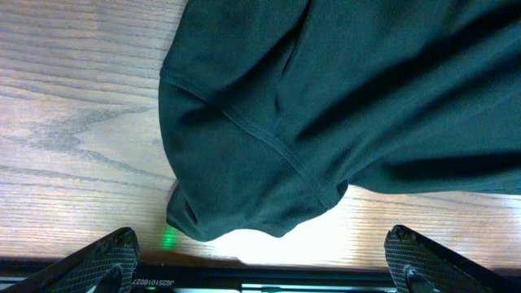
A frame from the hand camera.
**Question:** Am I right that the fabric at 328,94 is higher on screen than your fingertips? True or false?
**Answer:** true

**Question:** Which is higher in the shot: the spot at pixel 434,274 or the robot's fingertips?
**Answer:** the robot's fingertips

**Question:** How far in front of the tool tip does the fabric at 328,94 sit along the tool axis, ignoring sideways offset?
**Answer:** around 12.6 centimeters

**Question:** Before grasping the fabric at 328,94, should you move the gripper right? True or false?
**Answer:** true

